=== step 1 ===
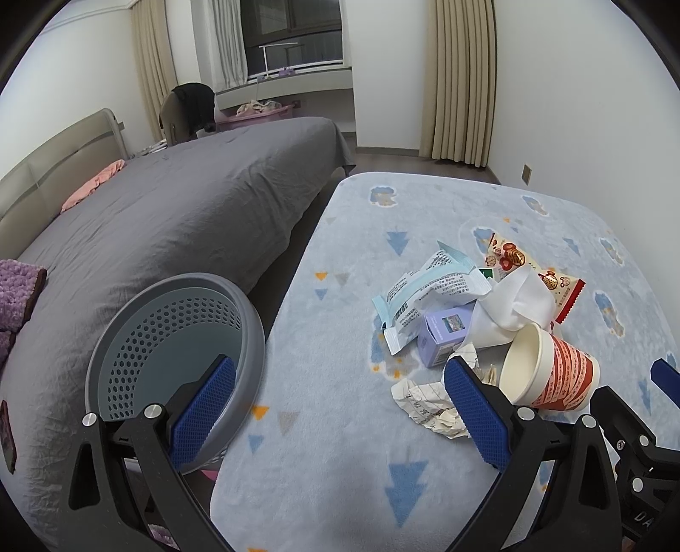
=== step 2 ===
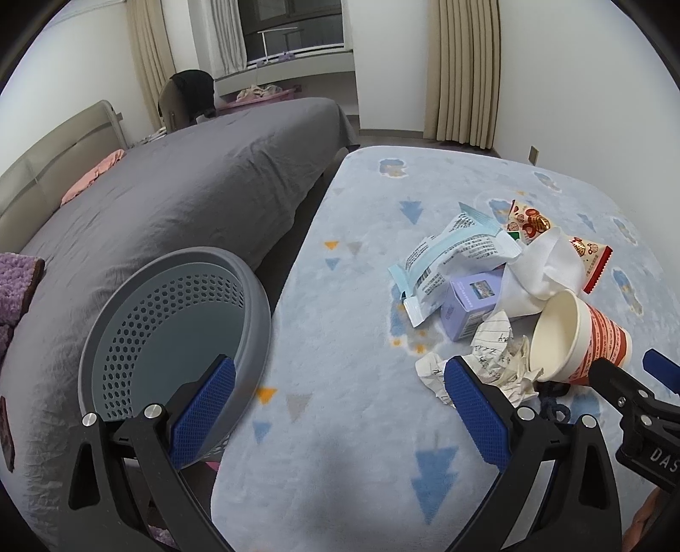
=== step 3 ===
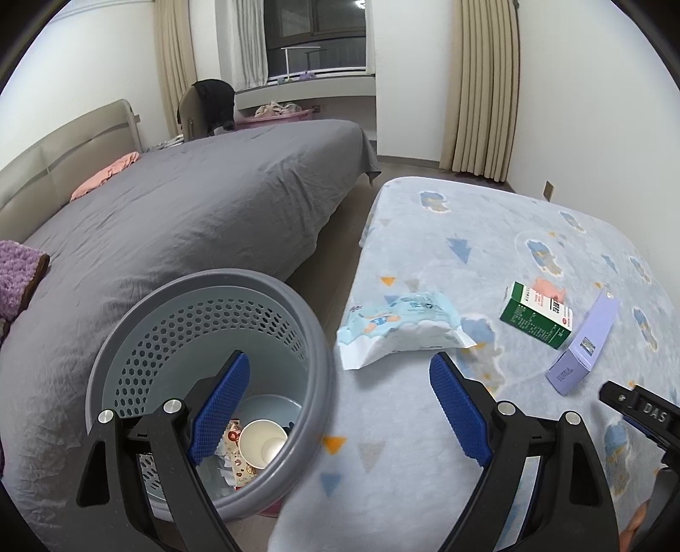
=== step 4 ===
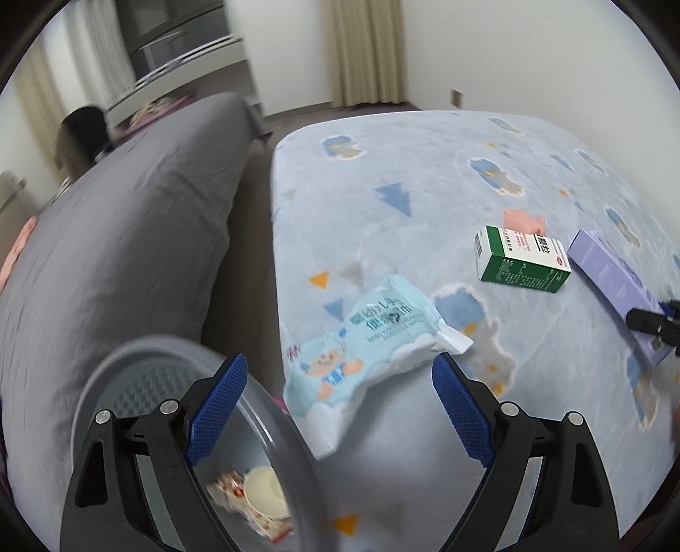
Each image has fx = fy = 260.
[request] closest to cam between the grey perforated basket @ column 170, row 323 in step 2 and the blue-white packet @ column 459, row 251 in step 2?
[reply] blue-white packet
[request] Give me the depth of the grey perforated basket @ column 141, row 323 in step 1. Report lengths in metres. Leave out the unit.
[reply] 0.307
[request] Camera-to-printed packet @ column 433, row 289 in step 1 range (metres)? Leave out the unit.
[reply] 0.219
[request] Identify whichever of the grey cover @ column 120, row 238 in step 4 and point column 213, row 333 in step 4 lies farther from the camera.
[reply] point column 213, row 333 in step 4
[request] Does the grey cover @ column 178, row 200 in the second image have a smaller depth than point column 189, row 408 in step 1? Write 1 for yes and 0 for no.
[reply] 0
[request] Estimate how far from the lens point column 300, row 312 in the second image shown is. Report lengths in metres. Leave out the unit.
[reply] 0.235
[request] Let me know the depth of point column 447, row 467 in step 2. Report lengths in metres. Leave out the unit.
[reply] 0.134
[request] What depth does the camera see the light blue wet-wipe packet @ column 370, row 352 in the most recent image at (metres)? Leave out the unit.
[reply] 0.125
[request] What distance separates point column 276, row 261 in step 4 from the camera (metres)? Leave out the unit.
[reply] 0.222
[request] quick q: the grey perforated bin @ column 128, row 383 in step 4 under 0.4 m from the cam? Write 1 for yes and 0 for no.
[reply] 1
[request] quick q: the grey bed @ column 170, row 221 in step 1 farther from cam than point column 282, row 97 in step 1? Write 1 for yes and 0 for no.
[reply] 0
